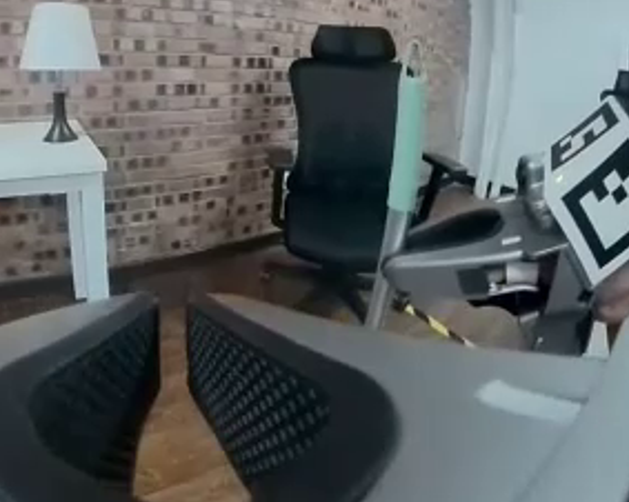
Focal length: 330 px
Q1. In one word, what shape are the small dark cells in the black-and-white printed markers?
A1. Square

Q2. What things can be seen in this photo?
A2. A lamp on a white table, a black office chair, a brick-patterned wall, a pole with a pale green grip, black-and-white markers and robot grippers are in view.

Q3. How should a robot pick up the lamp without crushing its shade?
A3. Grip it by the dark base

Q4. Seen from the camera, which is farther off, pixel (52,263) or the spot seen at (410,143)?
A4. Between the spot seen at (410,143) and pixel (52,263), the one that lies farther from the camera is pixel (52,263).

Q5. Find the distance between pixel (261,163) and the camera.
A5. From the lens, pixel (261,163) is about 64.2 in away.

